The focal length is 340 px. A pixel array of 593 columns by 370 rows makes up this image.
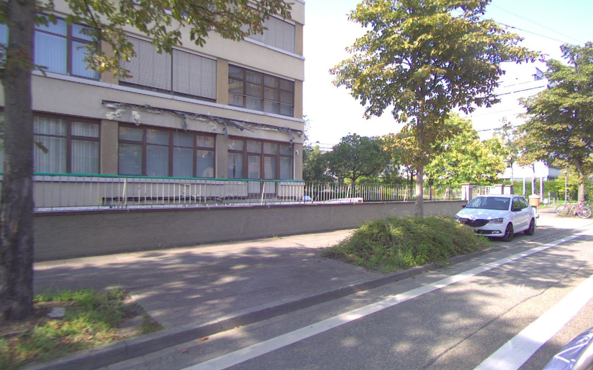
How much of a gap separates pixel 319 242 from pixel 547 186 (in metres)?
59.2

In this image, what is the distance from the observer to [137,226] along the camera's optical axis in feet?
26.1

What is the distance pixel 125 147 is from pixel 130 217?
1021 cm

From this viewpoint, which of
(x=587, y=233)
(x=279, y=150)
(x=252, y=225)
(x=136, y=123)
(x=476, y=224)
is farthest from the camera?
(x=279, y=150)

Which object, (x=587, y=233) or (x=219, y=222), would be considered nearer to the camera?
(x=219, y=222)

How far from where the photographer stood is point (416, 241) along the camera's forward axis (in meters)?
7.43

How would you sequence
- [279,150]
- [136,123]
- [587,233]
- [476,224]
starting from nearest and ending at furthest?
[476,224] → [587,233] → [136,123] → [279,150]

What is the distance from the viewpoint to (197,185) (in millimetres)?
18472

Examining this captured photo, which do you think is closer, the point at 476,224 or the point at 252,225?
the point at 252,225

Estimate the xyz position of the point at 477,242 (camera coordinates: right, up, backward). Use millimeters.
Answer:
(4722, -1445, -8931)

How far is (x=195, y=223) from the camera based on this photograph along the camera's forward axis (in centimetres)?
890

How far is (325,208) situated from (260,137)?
1044 cm

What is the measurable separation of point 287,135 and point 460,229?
15287 mm

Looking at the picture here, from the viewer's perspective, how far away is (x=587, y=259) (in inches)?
295

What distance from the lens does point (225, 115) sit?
1962cm

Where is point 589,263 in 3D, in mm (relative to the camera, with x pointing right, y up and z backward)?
(6129, -1575, -7214)

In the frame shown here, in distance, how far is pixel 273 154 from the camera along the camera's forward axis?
2208 cm

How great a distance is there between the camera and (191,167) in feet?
61.7

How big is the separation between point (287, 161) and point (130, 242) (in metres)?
16.0

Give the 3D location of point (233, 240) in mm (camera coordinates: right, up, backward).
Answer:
(-1763, -1487, -9479)

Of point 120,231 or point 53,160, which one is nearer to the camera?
point 120,231

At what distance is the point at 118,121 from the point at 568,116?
25433mm

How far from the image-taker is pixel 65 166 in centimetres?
1472
